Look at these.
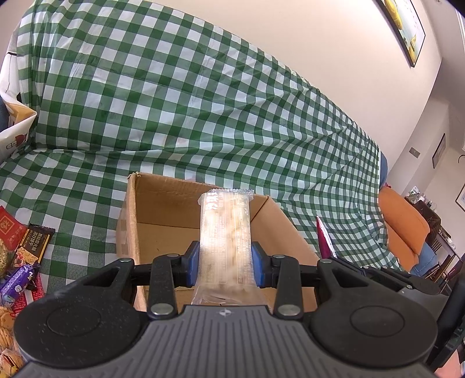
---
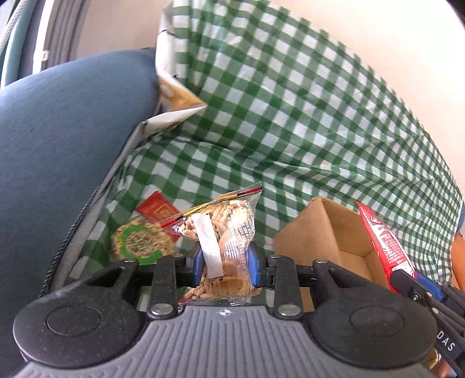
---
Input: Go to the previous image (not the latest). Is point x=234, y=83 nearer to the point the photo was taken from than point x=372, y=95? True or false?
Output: True.
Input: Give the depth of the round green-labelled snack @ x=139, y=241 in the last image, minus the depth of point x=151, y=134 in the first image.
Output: -22.8 centimeters.
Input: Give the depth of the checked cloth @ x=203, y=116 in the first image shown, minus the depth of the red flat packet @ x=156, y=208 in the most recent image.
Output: 20.6 centimeters.
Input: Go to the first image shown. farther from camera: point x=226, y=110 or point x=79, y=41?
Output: Point x=226, y=110.
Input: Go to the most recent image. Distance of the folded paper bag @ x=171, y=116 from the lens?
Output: 35.3 centimeters.
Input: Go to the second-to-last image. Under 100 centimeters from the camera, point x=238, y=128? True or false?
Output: True.
